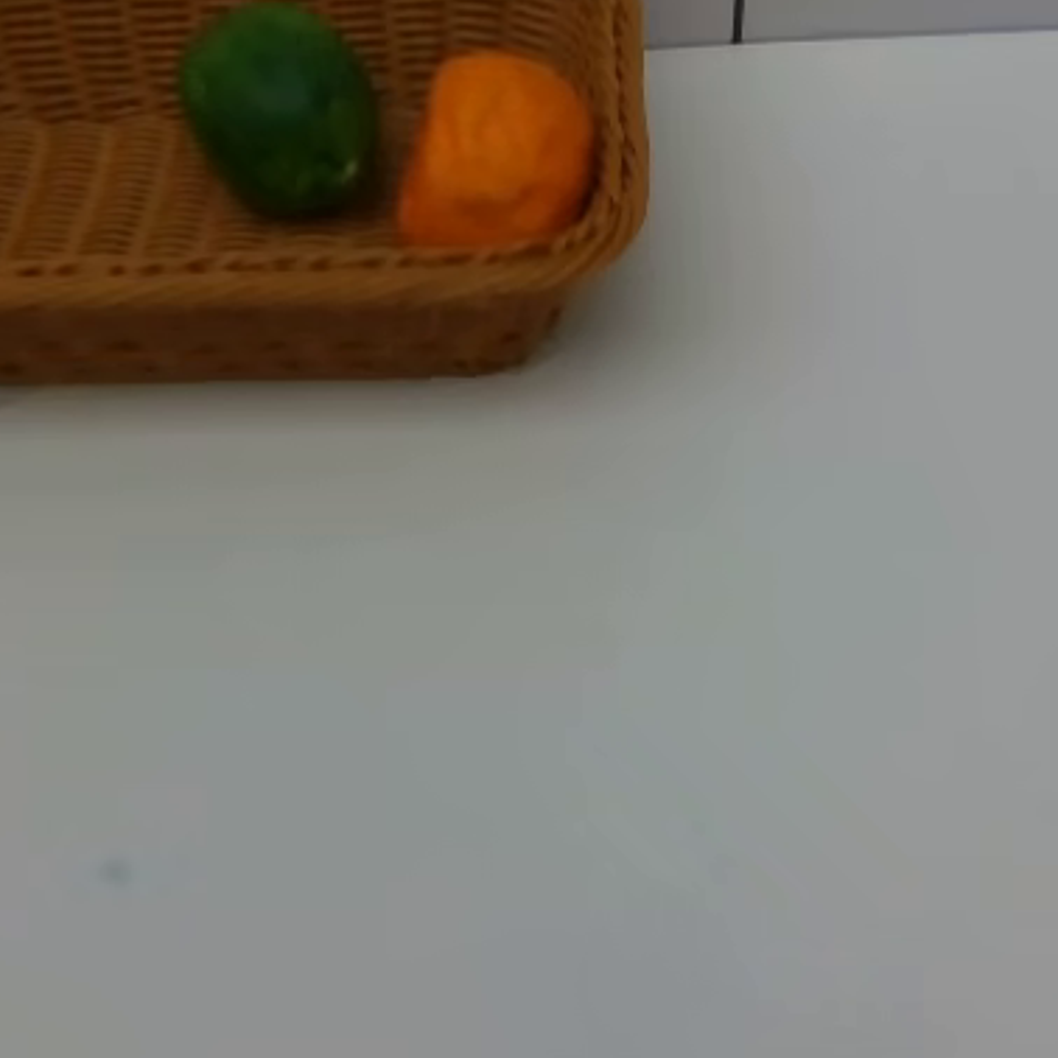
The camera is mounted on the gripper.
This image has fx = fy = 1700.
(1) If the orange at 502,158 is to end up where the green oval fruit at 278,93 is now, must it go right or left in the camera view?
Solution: left
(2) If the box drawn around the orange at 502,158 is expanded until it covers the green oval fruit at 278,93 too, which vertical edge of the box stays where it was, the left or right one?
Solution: right
